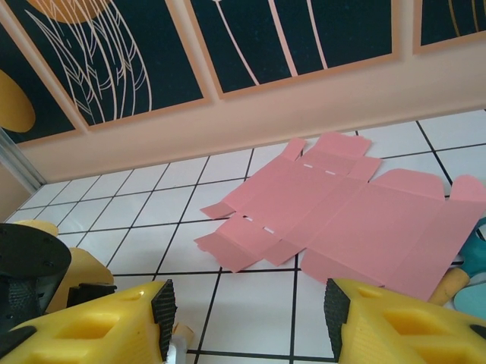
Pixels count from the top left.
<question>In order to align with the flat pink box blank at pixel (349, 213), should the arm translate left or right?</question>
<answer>right</answer>
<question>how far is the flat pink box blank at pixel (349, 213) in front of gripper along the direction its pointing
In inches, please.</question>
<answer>~10.6 inches</answer>
